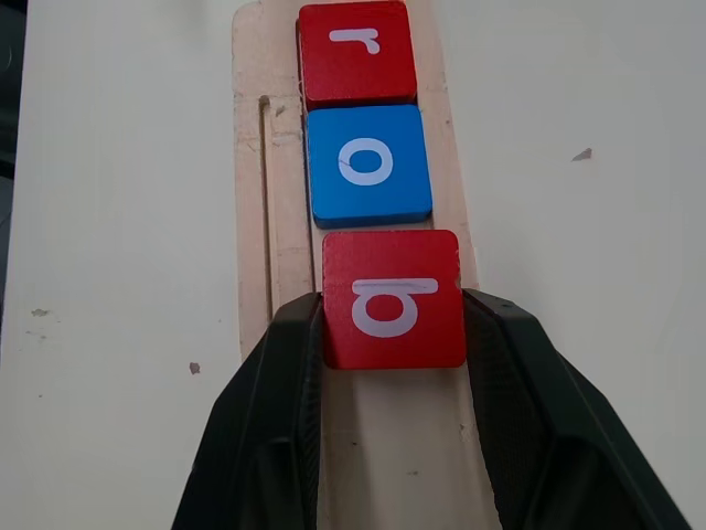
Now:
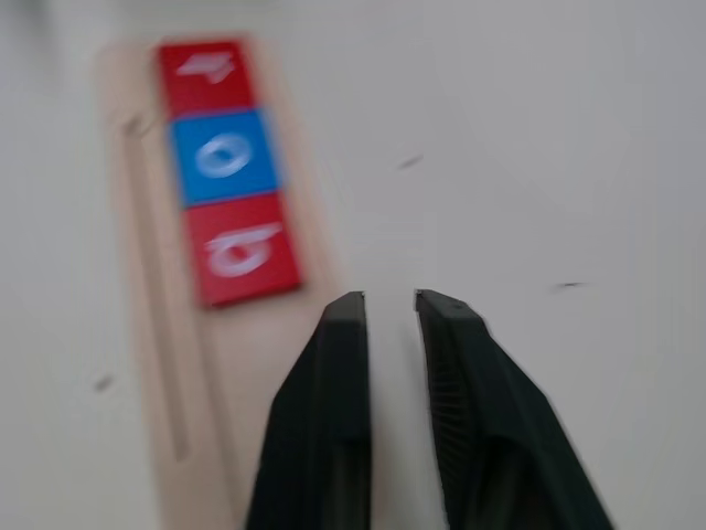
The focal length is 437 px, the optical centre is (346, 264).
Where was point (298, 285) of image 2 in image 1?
moved
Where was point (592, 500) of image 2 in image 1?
on the gripper
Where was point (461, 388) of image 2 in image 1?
on the gripper
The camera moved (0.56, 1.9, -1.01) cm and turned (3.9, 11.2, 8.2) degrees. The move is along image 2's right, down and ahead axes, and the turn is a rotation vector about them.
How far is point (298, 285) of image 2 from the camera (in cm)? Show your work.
Match in image 1: it moved, so can't triangulate
Depth by eye ≈ 12.6 cm
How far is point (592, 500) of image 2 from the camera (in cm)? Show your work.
Match in image 1: it moves with the camera, so can't triangulate
Depth by eye ≈ 6.0 cm
